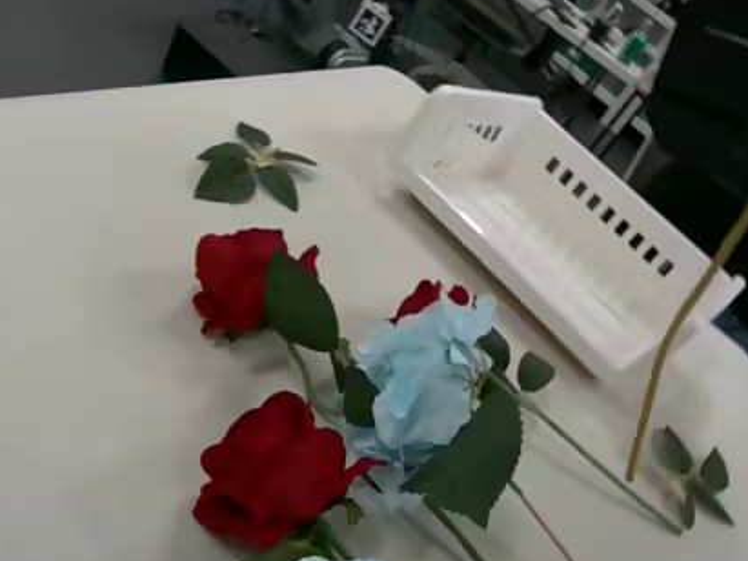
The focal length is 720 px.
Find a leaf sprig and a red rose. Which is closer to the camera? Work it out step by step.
Leaf sprig: pixel (228, 172), depth ≈ 62.1 cm
Red rose: pixel (273, 472), depth ≈ 34.4 cm
Comparison: 34.4 < 62.1
Closer: red rose
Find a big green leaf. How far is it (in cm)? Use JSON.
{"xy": [477, 463], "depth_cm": 39.8}
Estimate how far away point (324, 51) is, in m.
2.299
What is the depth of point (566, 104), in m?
3.627
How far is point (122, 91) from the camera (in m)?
0.636
